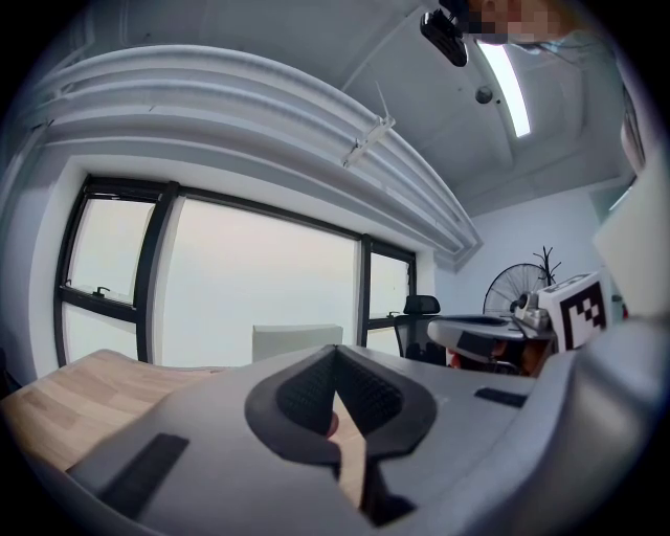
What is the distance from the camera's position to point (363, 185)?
1.21 m

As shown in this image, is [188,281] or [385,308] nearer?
[188,281]

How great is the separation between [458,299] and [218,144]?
3.37 m

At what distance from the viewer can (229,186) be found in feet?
2.88

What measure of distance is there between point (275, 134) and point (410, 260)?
1.97 m

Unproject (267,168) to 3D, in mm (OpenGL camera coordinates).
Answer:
(-415, 628, -865)

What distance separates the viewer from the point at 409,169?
38.96 inches

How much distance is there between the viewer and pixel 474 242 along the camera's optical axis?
77.56 inches

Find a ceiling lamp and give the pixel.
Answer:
(509,81)

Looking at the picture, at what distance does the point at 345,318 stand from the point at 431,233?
154.3 cm

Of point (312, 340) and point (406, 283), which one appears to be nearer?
point (312, 340)

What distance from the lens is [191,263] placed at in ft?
2.82

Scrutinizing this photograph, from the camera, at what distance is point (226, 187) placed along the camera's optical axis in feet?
2.91

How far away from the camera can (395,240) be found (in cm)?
166.8

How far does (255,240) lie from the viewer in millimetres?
1117

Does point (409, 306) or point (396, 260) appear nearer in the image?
point (409, 306)

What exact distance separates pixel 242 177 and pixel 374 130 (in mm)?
793

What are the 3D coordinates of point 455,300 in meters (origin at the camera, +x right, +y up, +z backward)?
(2.009, -0.556, -2.186)
